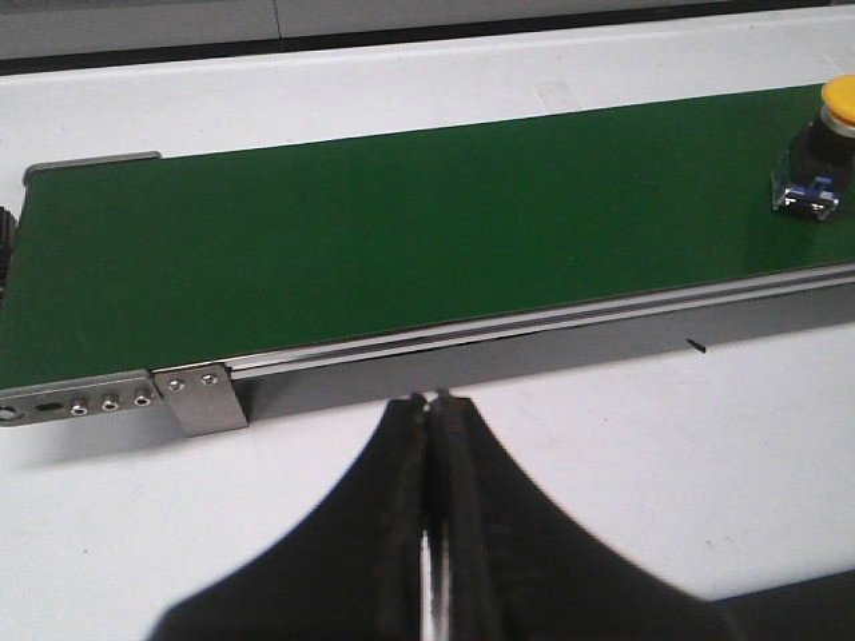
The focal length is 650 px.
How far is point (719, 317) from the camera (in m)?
0.43
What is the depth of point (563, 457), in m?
0.37
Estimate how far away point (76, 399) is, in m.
0.31
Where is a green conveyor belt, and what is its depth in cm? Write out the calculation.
Location: (177, 261)
Opposite edges: (10, 282), (767, 177)
Apparent size = √((767 - 10)² + (282 - 177)²) = 764 px
Physical size ≈ 43.4 cm
Distance from the camera = focal length × physical size / apparent size = 650 × 43.4 / 764 = 36.9 cm
